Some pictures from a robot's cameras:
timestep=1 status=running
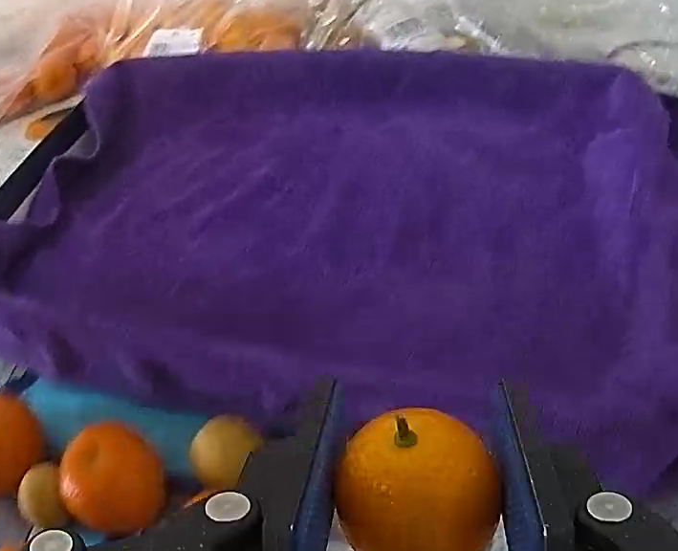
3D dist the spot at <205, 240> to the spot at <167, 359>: 9 centimeters.
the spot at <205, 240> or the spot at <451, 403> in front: The spot at <451, 403>.
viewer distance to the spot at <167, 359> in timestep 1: 20 centimeters.
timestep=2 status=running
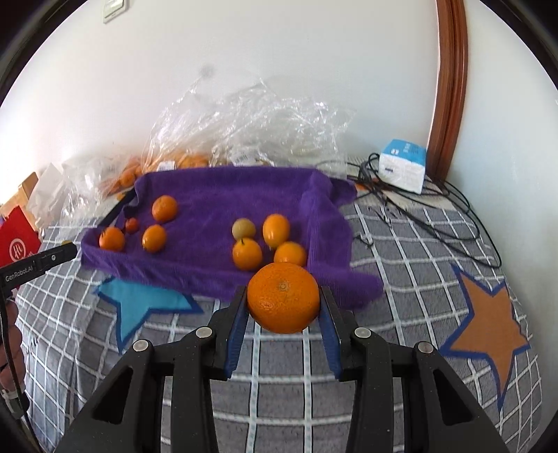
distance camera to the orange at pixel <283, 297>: 10 centimeters.
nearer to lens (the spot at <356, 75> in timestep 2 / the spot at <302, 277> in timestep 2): The spot at <302, 277> in timestep 2.
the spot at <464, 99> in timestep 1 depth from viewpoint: 31 centimeters.
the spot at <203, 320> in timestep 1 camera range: 25 centimeters.
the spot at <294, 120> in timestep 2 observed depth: 35 centimeters.
